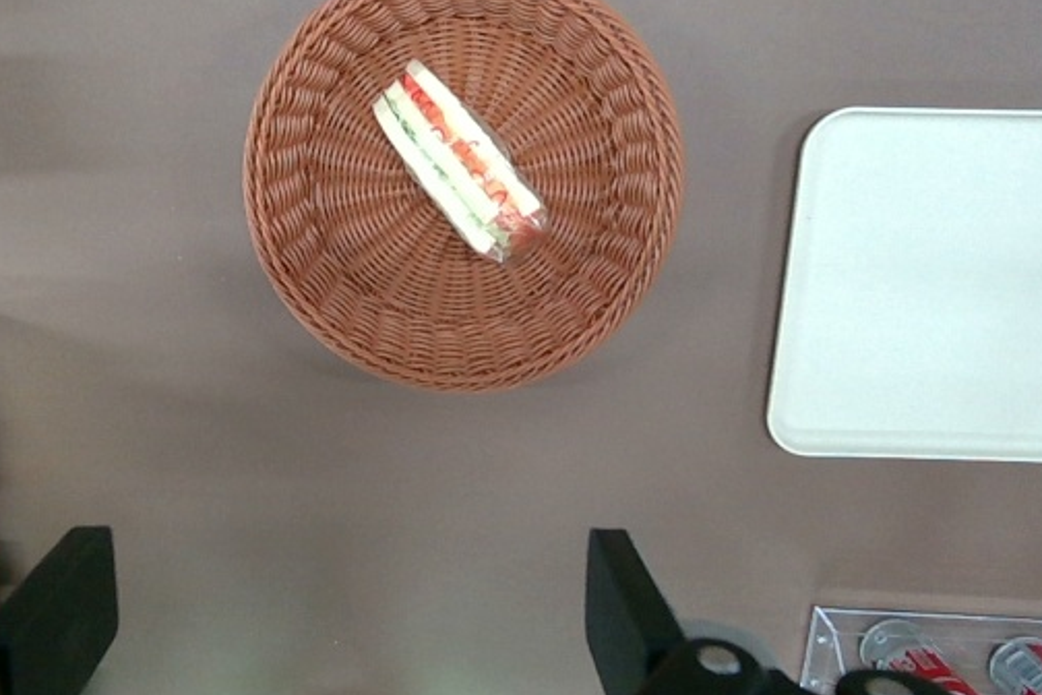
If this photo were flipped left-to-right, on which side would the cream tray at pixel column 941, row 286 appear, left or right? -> left
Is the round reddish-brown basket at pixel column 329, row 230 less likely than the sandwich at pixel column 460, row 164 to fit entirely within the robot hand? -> yes
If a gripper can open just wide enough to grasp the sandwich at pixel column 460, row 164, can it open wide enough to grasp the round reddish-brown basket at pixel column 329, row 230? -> no
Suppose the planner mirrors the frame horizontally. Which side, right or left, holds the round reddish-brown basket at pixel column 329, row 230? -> right
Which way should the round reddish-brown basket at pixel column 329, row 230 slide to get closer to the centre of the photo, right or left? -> right
